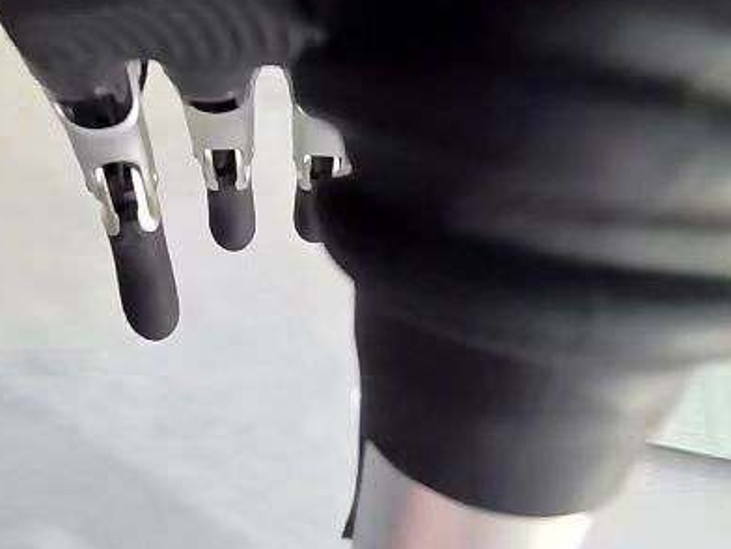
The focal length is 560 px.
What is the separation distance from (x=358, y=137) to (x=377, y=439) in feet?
0.140

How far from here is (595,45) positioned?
54 mm

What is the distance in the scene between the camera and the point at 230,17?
7.1cm

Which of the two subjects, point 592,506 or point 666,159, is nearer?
point 666,159

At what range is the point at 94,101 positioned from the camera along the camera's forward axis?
10.1 centimetres

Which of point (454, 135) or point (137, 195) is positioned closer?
point (454, 135)

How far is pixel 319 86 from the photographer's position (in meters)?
0.066

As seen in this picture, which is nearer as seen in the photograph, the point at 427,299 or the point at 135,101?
the point at 427,299

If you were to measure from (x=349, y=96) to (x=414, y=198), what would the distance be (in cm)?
1.4

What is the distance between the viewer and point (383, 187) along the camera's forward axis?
0.068 m

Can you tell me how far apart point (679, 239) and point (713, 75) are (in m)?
0.016

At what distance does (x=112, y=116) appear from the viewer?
10.6cm

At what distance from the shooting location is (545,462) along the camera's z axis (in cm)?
7.2

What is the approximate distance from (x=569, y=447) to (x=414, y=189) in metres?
0.037

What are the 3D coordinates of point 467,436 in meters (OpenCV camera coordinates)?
(0.013, 0.020, 0.072)

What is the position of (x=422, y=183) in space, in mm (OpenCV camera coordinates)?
(6, -10, 64)

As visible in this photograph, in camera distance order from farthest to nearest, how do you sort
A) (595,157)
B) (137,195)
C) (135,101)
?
(137,195), (135,101), (595,157)

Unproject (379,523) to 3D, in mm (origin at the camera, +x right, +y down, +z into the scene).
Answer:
(2, 37, 82)

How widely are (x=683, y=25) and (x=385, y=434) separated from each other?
5.7 cm

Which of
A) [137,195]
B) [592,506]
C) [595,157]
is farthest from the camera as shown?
[137,195]

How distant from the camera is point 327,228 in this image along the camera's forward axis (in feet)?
0.259

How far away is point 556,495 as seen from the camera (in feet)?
0.243
